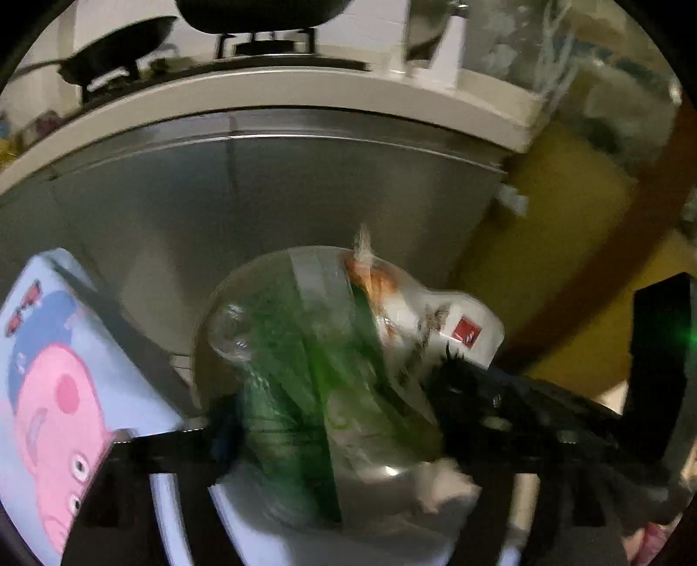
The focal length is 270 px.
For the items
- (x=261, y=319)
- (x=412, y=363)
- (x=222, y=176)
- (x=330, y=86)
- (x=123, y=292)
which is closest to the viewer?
(x=412, y=363)

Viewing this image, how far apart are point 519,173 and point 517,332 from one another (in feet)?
0.743

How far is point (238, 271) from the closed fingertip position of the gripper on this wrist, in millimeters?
137

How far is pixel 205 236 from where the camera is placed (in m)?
0.377

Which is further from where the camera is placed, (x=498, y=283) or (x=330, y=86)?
(x=498, y=283)

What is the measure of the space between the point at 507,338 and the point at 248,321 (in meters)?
0.346

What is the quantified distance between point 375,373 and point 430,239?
320 mm

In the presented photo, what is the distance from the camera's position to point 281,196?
1.114ft

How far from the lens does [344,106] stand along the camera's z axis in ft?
0.782

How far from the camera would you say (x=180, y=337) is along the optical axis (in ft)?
1.930

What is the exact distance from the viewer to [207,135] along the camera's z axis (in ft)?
0.835

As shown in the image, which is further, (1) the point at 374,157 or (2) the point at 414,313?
(1) the point at 374,157

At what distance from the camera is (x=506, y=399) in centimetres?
9.0

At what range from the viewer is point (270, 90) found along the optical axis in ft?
0.703

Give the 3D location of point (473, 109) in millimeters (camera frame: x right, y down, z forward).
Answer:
(151, -222, 227)

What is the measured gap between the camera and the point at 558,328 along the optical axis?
0.790ft

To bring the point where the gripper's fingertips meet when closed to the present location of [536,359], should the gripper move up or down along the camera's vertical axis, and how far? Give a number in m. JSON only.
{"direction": "down", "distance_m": 0.043}

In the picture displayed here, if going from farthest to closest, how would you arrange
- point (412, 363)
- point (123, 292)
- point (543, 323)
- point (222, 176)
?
point (123, 292) → point (222, 176) → point (543, 323) → point (412, 363)

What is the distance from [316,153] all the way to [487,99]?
11.17 inches

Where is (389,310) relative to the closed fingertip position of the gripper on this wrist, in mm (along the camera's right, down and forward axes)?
(27, -28, 26)

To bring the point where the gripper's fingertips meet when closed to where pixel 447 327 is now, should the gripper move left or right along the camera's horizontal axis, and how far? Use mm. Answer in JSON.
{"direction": "right", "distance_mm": 61}

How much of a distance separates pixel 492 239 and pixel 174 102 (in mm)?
484

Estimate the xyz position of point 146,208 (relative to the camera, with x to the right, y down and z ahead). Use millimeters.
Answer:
(-312, -142, 318)

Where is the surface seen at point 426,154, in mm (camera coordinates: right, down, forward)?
(104, -183, 293)

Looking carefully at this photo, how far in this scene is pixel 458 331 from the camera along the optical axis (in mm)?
149

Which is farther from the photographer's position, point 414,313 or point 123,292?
point 123,292

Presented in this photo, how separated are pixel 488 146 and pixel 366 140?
0.540 ft
